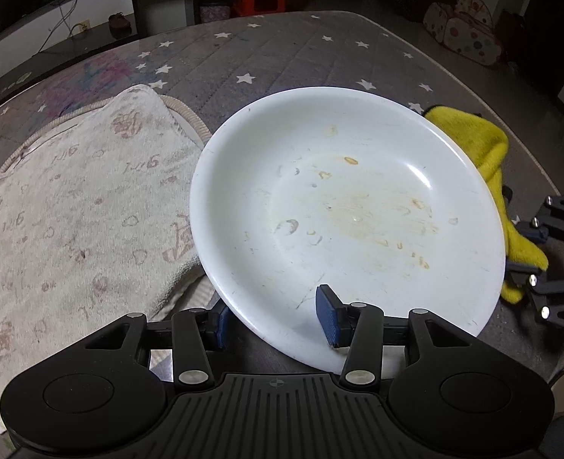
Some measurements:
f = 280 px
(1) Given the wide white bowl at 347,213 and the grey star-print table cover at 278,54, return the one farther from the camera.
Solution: grey star-print table cover
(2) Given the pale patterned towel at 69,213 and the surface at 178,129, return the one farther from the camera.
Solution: surface at 178,129
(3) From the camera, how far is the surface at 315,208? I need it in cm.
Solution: 19.1
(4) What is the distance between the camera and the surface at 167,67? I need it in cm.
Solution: 30.4
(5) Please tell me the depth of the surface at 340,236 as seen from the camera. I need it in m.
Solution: 0.182
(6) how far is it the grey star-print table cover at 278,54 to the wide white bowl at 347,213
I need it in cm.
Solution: 27.0
